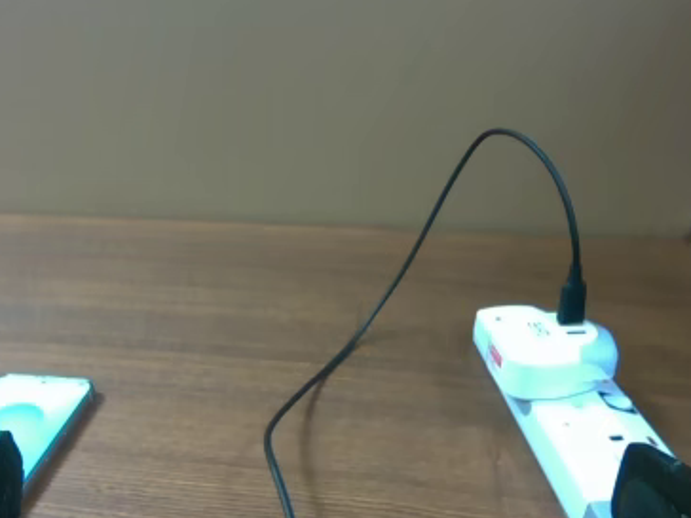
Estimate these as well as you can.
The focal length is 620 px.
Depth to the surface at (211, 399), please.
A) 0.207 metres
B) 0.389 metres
B
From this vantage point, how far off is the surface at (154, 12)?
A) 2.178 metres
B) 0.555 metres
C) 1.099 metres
B
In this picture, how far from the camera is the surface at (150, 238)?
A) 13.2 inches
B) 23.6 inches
B
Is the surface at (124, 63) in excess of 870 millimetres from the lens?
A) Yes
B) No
B
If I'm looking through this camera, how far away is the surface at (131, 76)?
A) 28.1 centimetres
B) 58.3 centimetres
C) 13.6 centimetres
B
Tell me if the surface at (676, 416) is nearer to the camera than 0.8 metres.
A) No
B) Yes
B
